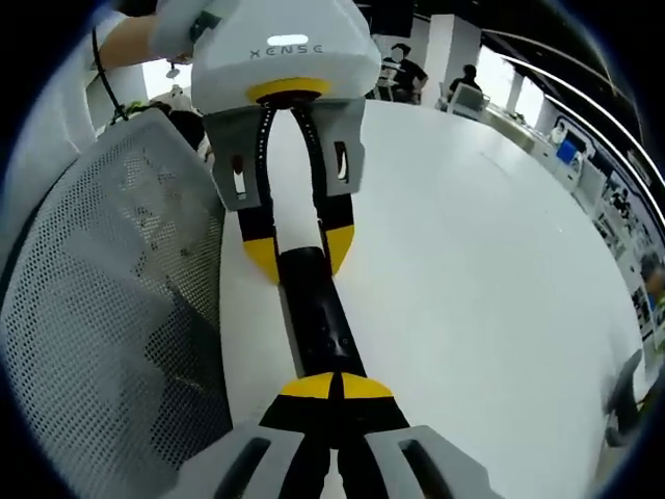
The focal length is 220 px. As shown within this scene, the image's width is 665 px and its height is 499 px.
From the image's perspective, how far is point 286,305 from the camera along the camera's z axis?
0.17m

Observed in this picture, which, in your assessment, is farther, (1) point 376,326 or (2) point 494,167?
(2) point 494,167

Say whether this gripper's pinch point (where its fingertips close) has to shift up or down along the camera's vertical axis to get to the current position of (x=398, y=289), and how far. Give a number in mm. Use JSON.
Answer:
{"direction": "up", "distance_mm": 36}

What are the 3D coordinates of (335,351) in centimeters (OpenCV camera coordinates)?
(0.1, 5.5, 13.4)

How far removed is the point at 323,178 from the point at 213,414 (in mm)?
183

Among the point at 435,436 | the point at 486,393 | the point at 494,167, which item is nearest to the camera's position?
the point at 435,436

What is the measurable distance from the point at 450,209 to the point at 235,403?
0.30 meters

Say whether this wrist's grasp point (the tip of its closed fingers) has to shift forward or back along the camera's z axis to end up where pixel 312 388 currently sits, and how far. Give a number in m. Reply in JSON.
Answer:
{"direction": "back", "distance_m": 0.043}

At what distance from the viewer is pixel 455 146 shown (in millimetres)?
414

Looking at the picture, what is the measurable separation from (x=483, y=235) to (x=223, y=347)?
0.983 feet

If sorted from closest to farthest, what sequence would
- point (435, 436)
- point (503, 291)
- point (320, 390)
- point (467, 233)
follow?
1. point (435, 436)
2. point (320, 390)
3. point (503, 291)
4. point (467, 233)

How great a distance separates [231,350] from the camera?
14.0cm

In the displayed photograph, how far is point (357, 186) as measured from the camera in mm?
132

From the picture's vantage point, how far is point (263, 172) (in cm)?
12.0

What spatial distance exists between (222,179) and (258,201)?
0.089 feet

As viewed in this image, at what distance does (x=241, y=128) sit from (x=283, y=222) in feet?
0.41

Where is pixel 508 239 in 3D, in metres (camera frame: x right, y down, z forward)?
(0.238, -0.037, 0.227)

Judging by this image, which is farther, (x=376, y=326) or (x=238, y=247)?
(x=238, y=247)

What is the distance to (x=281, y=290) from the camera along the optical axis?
0.17 m

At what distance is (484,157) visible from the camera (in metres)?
0.41

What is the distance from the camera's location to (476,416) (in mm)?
112

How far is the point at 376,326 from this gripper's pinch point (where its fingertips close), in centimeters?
3.8

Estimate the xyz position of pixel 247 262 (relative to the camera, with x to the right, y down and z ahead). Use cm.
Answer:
(-7.7, -0.4, 18.7)

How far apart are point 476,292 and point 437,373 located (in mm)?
91

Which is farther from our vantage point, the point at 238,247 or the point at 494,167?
the point at 494,167

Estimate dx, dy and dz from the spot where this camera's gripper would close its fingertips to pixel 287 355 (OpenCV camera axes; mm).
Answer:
(-44, 7, 15)

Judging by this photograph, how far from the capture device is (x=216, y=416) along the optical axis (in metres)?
0.12
